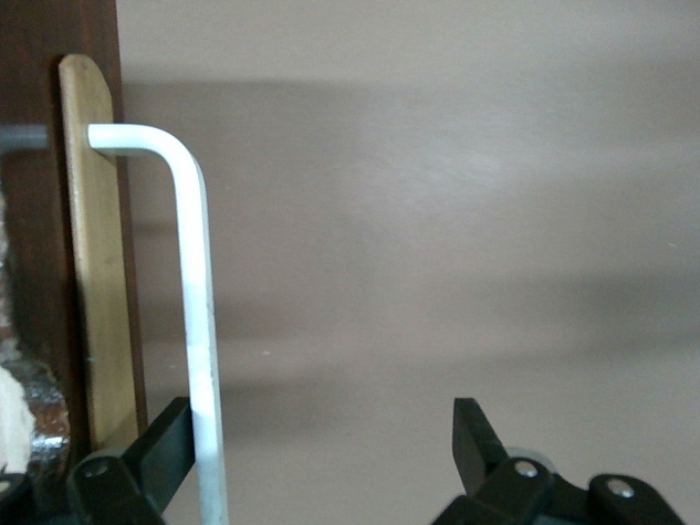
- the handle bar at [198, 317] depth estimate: 0.133 meters.
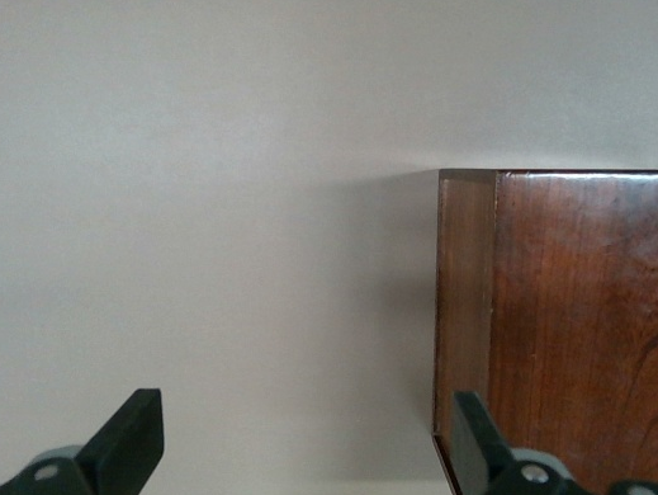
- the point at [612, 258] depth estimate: 0.390 meters.
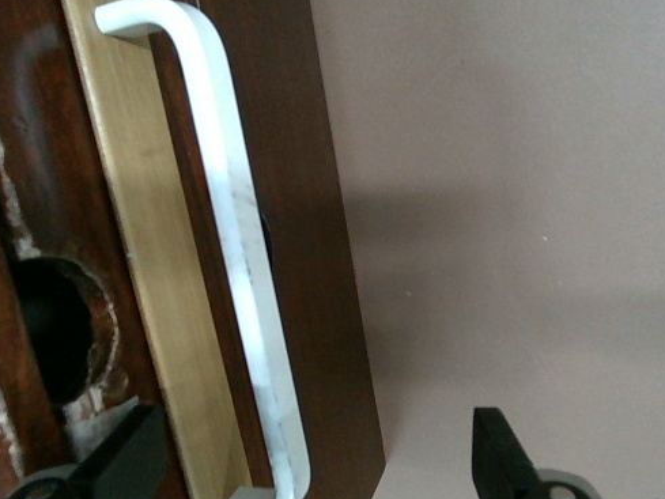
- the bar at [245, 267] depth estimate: 0.149 meters.
